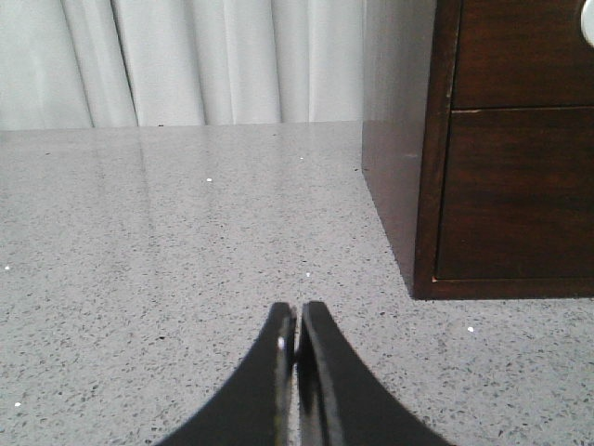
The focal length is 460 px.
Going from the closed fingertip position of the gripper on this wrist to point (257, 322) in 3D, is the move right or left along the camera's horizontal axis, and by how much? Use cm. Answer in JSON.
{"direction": "left", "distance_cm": 2.3}

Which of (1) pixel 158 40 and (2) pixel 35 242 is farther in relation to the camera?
(1) pixel 158 40

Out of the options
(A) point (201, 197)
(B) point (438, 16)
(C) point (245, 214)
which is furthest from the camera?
(A) point (201, 197)

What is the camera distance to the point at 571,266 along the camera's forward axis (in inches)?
10.61

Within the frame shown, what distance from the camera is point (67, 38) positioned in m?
0.675

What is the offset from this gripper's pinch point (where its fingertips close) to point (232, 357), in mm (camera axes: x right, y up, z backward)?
(-34, -47, -125)

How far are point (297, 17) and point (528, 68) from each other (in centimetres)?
50.1

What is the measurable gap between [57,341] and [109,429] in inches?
3.11

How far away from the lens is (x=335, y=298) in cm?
28.7

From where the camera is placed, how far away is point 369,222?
1.268 feet

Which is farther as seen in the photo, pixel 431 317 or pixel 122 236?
pixel 122 236

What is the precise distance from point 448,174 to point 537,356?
0.103 meters

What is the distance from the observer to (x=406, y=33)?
28.0 cm

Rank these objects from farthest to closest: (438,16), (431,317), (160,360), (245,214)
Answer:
(245,214), (431,317), (160,360), (438,16)

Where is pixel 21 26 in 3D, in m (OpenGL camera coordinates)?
(-0.395, 0.255, -0.661)

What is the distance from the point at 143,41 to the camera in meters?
0.670

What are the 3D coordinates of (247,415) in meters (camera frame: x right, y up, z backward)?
(-0.007, -0.031, -0.067)

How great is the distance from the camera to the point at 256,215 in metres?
0.406

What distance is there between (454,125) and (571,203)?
8.1cm

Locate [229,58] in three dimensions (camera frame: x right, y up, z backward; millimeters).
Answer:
(-101, 218, -684)

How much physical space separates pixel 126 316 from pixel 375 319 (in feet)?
0.486

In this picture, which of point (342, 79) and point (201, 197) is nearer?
point (201, 197)

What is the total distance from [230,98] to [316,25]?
168 millimetres

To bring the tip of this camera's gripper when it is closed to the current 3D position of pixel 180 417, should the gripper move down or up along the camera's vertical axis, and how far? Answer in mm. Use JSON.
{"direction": "down", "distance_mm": 62}

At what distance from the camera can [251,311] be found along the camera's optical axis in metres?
0.277

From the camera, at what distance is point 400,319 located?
0.875 ft

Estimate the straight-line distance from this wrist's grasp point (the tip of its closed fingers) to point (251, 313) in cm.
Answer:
16.5
